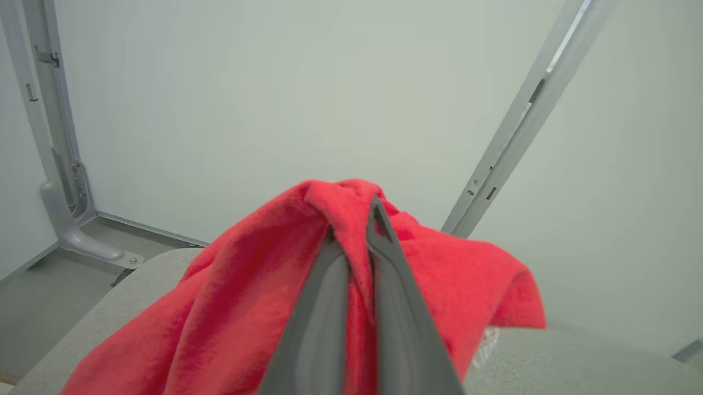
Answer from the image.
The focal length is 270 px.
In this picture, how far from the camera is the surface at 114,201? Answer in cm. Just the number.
74.9
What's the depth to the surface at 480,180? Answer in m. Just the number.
0.613
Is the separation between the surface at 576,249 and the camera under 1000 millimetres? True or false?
True.
